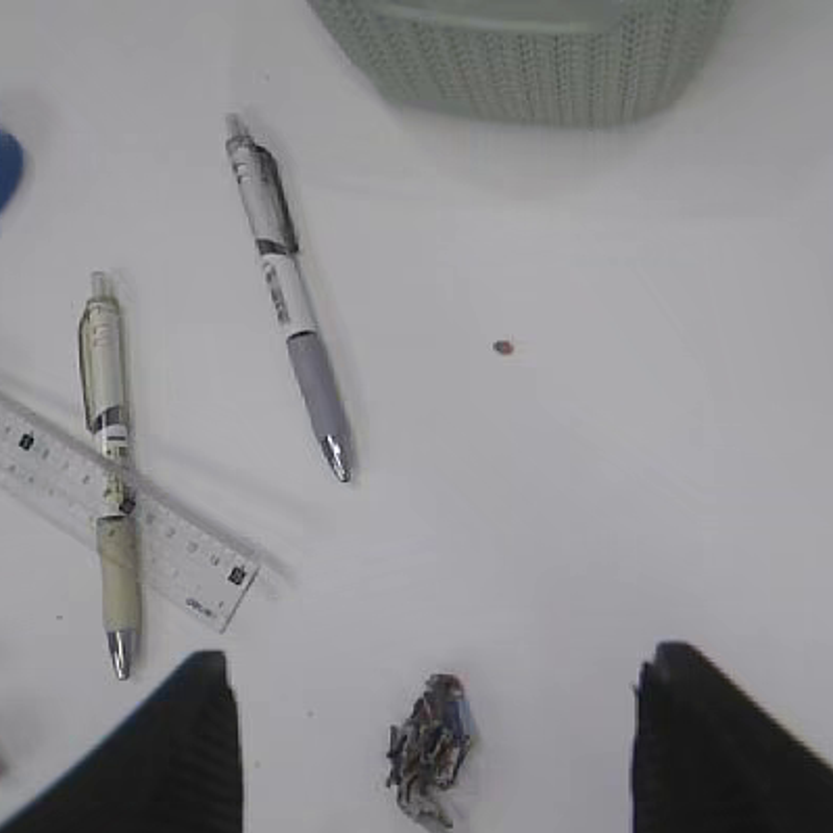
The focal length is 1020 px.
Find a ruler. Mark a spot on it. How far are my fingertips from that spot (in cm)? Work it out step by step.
Where the fingertips would meet: pixel (430, 676), depth ≈ 12.1 cm
Ruler: pixel (197, 564), depth ≈ 34.3 cm
Forward = object depth - fingertip depth = 34.3 - 12.1 = 22.2 cm
Right of the fingertips ≈ -8.0 cm
Down from the fingertips ≈ 0.9 cm
Total distance = sqrt(forward^2 + right^2 + down^2) = sqrt(22.2^2 + (-8.0)^2 + 0.9^2) = 23.6 cm
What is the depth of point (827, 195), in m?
0.35
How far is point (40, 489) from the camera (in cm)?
36.8
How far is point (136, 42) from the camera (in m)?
0.41
